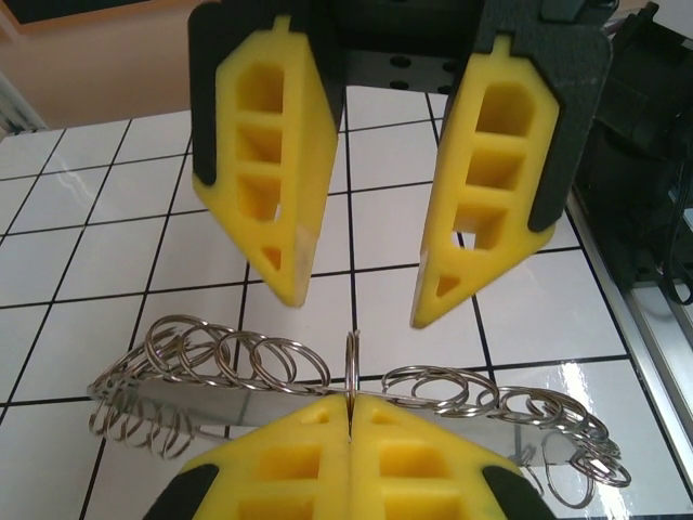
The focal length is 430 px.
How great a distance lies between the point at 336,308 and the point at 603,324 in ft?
0.69

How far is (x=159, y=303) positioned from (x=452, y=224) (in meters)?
0.36

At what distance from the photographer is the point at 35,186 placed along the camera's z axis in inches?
20.97

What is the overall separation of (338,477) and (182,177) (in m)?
0.50

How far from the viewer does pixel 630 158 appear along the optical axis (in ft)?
1.08

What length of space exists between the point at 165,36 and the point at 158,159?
0.624 feet

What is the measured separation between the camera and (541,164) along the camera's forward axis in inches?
3.50

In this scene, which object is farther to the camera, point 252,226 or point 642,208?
point 642,208

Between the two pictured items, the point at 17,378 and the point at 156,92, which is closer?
the point at 17,378

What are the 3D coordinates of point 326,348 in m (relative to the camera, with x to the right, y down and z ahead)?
(-0.015, 0.069, 0.347)

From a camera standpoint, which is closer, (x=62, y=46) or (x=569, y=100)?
(x=569, y=100)

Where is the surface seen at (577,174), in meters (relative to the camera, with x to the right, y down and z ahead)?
(0.219, -0.082, 0.399)

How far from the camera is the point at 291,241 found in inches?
3.94

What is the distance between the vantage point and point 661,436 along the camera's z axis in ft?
0.90

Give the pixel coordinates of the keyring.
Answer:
[270,373]

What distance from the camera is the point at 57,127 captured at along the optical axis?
0.69 metres

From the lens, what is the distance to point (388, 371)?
0.33m

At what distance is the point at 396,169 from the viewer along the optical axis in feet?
1.49
